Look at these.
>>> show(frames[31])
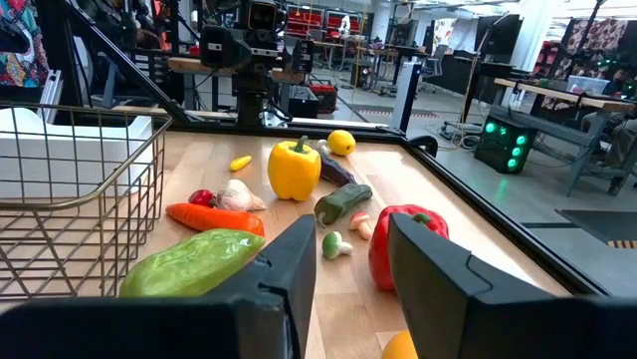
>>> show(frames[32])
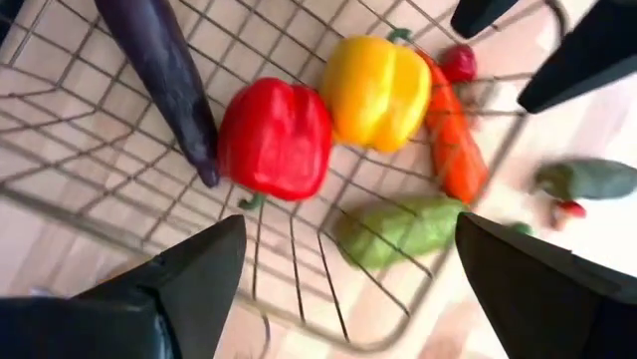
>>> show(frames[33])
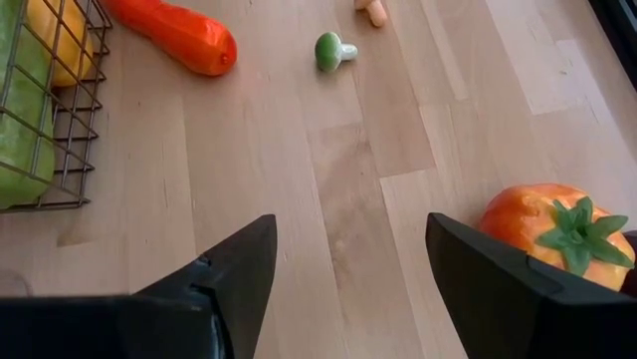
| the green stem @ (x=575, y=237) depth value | 7.1 in |
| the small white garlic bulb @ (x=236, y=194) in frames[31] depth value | 15.7 in |
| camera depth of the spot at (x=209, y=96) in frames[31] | 67.9 in |
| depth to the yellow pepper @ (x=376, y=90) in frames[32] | 8.4 in |
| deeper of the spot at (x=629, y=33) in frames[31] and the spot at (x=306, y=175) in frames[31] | the spot at (x=629, y=33) in frames[31] |
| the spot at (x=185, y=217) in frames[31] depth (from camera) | 15.0 in |
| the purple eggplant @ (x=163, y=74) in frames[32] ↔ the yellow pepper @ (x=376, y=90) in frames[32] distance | 5.9 in |
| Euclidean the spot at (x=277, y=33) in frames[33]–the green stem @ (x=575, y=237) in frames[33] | 10.5 in |
